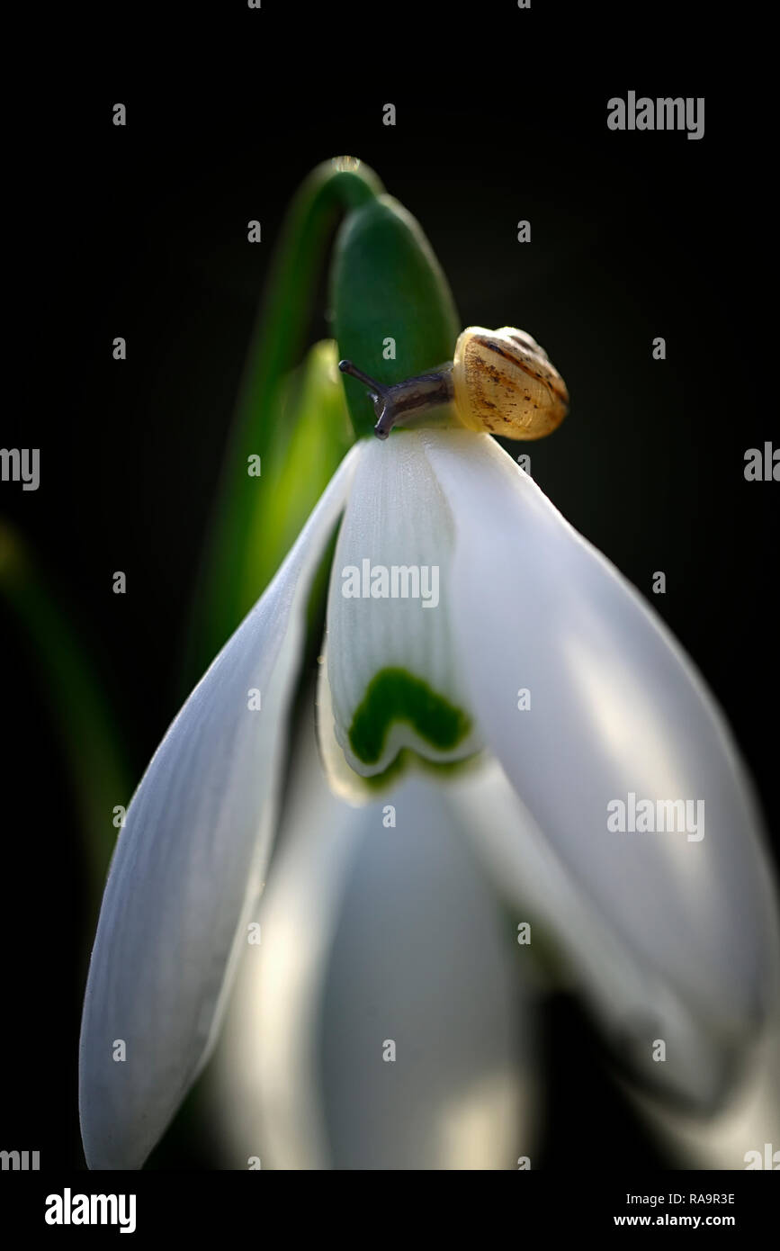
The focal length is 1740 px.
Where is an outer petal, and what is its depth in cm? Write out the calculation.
Location: (190, 869)
Edges: (100, 1165), (355, 449)
Size in the image = √((355 − 100)² + (1165 − 449)²) = 760 px
Actual size ≈ 2.5 cm
Depth = focal length × actual size ÷ size in the image = 1740 × 2.5 ÷ 760 = 5.7 cm
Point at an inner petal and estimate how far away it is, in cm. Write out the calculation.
Location: (395, 618)
Edges: (392, 436), (395, 759)
Size in the image = √((395 − 392)² + (759 − 436)²) = 323 px
Actual size ≈ 1.1 cm
Depth = focal length × actual size ÷ size in the image = 1740 × 1.1 ÷ 323 = 5.9 cm
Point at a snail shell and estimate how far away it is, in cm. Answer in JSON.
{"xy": [506, 384], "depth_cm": 6.3}
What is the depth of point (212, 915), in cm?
5.6
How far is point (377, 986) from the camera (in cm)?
7.0
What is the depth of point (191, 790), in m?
0.058
